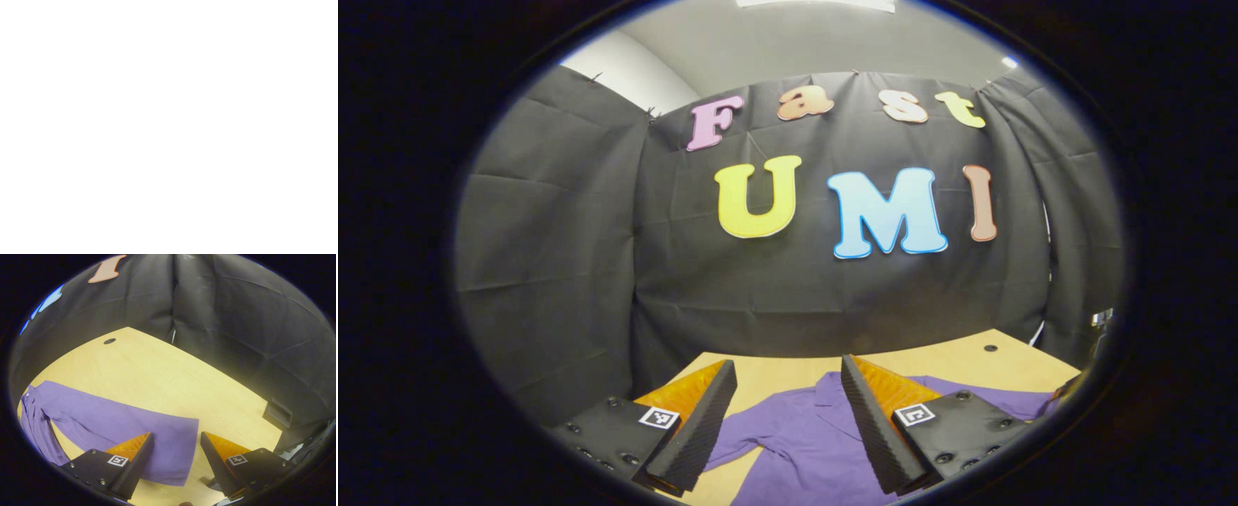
Q: What is the distance between the camera and the wooden table located at (163, 372)?
A: ~239 millimetres.
Q: Distance of point (148, 355) from the lens?
A: ~292 millimetres.
Q: In this picture, how far from the camera is point (267, 334)?
A: ~269 millimetres.
Q: Which of point (237, 306) and point (197, 339) is the camera farther from?
A: Point (197, 339).
